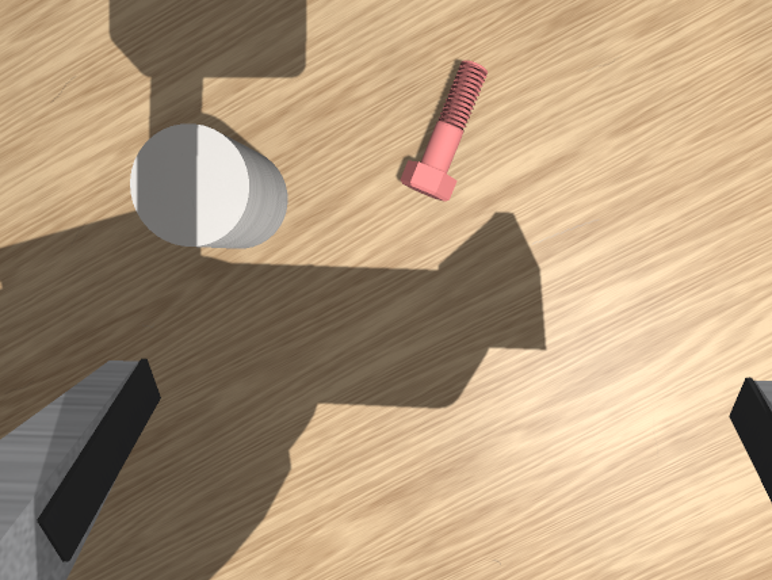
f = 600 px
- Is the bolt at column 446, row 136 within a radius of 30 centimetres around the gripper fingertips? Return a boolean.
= True
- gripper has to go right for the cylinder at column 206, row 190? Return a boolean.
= False
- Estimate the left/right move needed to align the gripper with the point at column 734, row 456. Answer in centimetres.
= right 12
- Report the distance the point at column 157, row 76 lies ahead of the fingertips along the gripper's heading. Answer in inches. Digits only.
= 7
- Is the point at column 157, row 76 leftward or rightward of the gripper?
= left
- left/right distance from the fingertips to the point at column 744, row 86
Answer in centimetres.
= right 12
